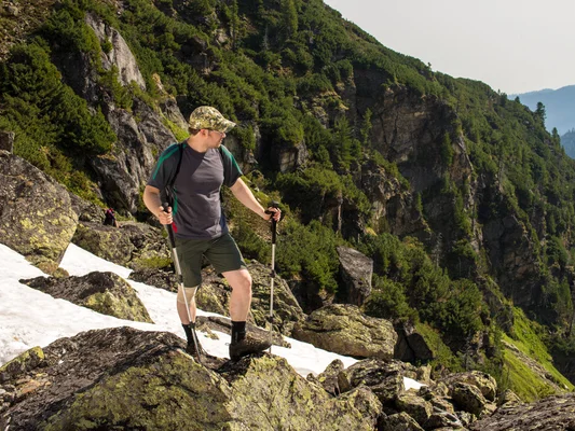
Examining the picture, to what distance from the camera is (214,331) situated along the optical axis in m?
10.4

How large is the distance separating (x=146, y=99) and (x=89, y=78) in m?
6.79

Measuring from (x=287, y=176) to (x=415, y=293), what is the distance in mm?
21991

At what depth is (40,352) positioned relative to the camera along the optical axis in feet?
18.4

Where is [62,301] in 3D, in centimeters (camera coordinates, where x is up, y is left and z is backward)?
(-159, 417, -849)

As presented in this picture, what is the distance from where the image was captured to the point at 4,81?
80.8 ft

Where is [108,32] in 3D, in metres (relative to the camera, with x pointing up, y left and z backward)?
(13.98, 13.67, -34.90)

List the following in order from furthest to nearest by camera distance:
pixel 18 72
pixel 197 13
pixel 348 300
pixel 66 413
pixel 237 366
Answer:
pixel 197 13 > pixel 348 300 > pixel 18 72 > pixel 237 366 > pixel 66 413

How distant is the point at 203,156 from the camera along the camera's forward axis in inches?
219

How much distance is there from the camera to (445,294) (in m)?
58.1

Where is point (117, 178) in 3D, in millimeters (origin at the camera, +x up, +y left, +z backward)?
(2234, 10211, -27380)

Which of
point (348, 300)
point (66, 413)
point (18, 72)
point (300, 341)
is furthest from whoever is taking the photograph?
point (348, 300)

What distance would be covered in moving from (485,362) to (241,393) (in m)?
58.0

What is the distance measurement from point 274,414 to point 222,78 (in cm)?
5985

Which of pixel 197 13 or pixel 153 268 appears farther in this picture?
pixel 197 13

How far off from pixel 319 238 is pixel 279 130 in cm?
2188

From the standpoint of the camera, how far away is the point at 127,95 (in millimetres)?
33146

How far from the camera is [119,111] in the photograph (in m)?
30.8

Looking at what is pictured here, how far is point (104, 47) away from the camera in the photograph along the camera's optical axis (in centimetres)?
3273

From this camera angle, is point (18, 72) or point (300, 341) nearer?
point (300, 341)

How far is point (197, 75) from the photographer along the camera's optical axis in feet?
187

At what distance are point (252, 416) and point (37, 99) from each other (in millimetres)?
26100

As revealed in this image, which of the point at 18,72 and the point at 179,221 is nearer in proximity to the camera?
the point at 179,221
